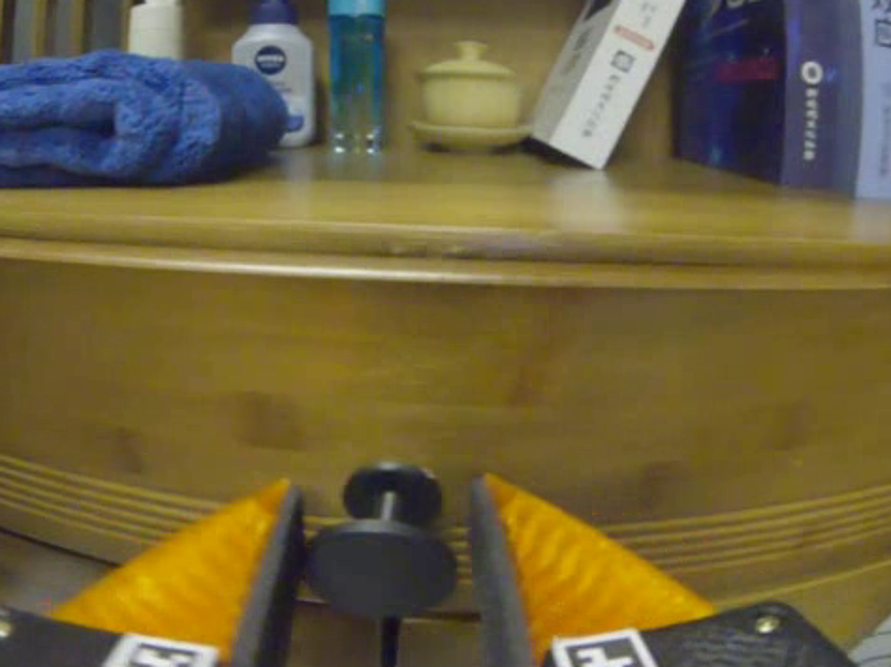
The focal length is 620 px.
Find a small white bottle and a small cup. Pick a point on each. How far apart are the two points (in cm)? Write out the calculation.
Small white bottle: pixel (277, 53), depth ≈ 41.8 cm
Small cup: pixel (468, 85), depth ≈ 37.5 cm
Gap in the image plane ≈ 13.9 cm
Depth gap = 41.8 − 37.5 = 4.3 cm
Distance = √(gap in the image plane² + depth gap²) = √(13.9² + 4.3²) = 14.5 cm
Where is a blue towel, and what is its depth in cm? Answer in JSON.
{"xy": [93, 119], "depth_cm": 21.4}
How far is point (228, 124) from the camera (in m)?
0.241
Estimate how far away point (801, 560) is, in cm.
15.1
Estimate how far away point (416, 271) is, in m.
0.145
